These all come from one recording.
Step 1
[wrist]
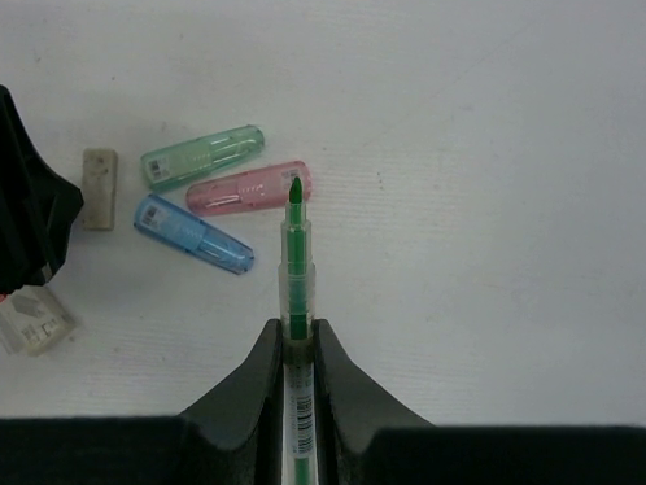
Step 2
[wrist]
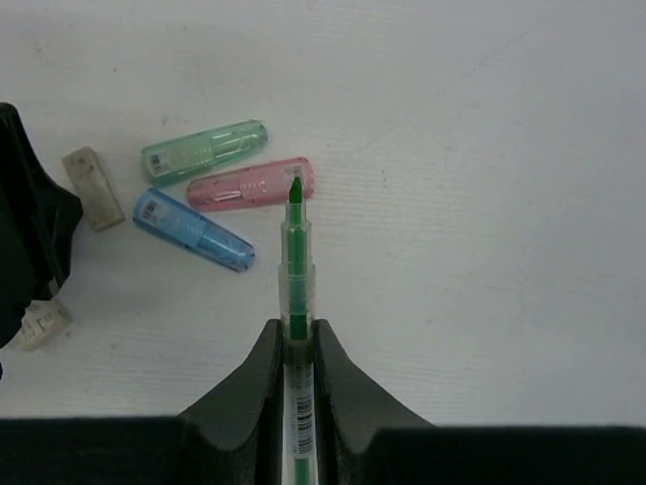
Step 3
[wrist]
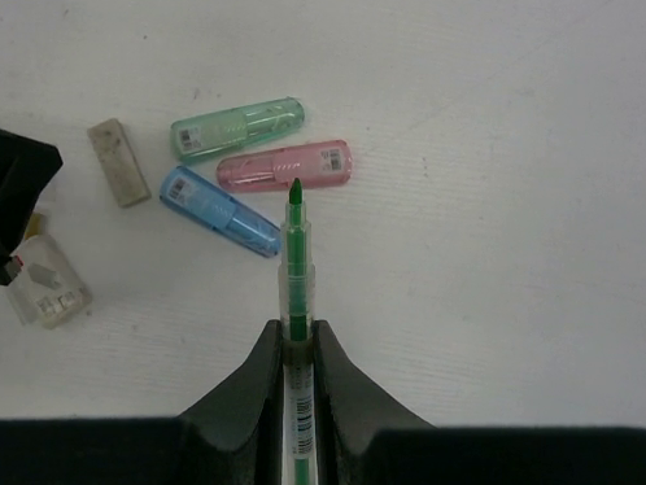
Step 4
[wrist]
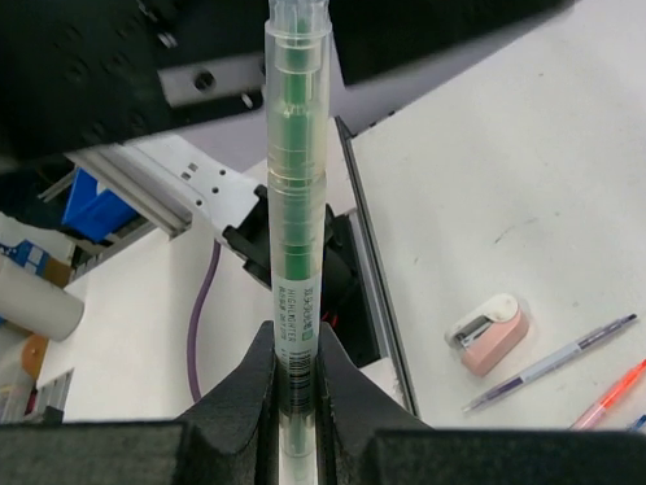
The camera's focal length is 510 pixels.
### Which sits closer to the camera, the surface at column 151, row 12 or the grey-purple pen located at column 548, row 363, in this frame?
the surface at column 151, row 12

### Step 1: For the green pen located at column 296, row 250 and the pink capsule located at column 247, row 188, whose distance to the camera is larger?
the pink capsule

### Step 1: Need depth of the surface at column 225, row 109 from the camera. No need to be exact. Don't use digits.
three hundred fifty-six millimetres

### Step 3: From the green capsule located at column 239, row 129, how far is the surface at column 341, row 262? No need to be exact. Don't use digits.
one hundred six millimetres

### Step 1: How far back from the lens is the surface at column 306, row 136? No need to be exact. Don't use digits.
three hundred fifty-seven millimetres

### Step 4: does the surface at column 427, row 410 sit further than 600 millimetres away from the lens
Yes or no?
no

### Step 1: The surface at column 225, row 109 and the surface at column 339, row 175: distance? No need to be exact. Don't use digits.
ninety-two millimetres

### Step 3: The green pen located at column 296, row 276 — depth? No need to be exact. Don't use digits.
one hundred twenty-nine millimetres

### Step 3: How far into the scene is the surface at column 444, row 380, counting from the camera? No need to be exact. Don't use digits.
three hundred thirty-three millimetres

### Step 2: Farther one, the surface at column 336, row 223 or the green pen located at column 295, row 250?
the surface at column 336, row 223

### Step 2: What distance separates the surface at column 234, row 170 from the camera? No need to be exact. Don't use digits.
three hundred thirty-eight millimetres

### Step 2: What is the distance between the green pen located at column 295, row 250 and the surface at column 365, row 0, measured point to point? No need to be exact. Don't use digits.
two hundred eighty-nine millimetres

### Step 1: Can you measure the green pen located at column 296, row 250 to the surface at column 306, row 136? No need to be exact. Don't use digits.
two hundred forty-two millimetres

